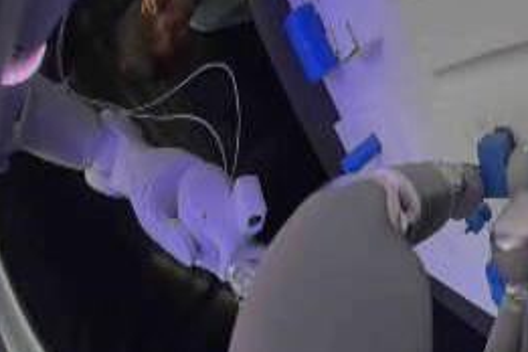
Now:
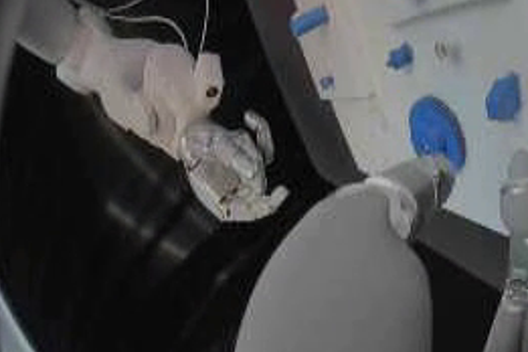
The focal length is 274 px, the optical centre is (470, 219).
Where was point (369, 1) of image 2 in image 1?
[436, 153]
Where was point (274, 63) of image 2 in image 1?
[315, 149]
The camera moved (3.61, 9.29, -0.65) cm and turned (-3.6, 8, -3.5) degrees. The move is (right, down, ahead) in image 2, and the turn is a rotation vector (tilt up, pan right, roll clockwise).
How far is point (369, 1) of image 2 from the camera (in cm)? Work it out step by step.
In image 1: (436, 153)
Lens distortion: too large to triangulate
Estimated depth ≈ 19.0 cm
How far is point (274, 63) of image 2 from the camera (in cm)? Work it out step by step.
In image 1: (315, 149)
Lens distortion: too large to triangulate
Estimated depth ≈ 43.8 cm
